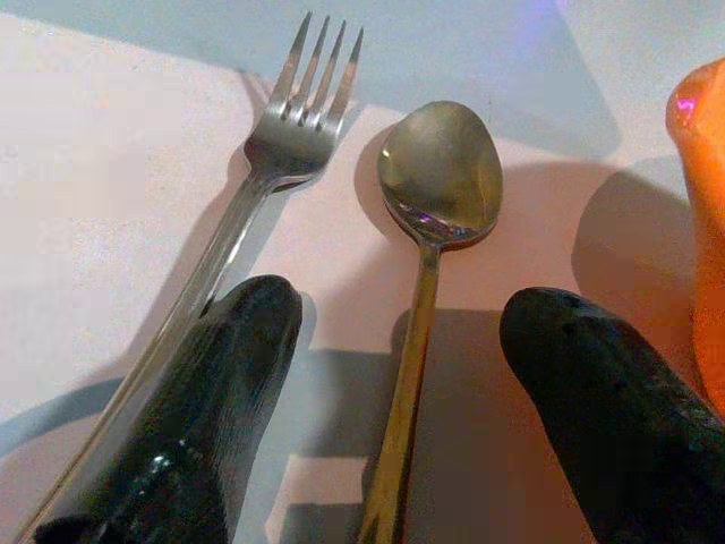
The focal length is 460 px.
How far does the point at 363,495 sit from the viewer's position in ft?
0.286

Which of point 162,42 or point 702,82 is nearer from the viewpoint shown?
point 702,82

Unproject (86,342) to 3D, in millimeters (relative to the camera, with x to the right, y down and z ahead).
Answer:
(-55, 15, 91)

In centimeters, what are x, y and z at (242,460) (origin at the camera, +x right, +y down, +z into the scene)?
(-1.9, 3.2, 7.5)

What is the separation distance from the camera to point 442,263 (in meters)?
0.121

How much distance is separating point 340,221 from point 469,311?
40 mm

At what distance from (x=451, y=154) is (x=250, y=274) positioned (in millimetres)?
68

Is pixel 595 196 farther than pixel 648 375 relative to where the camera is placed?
Yes

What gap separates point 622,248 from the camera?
13.9cm

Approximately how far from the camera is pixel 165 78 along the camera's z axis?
0.460 ft

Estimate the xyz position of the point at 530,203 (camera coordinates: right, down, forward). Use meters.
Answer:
(0.053, -0.020, 0.142)

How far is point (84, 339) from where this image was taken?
91 millimetres

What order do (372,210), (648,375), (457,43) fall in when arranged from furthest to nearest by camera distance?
1. (457,43)
2. (372,210)
3. (648,375)

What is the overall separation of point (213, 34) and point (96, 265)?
100mm

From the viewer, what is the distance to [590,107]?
0.626 feet

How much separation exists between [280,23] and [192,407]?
156 mm

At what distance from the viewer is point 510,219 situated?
13.6cm

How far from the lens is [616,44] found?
0.240m

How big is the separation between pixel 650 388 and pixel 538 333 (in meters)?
0.024

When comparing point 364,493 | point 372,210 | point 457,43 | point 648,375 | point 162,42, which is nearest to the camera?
point 648,375

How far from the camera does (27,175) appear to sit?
109mm

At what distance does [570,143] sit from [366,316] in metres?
0.114

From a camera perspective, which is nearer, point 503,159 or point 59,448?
point 59,448
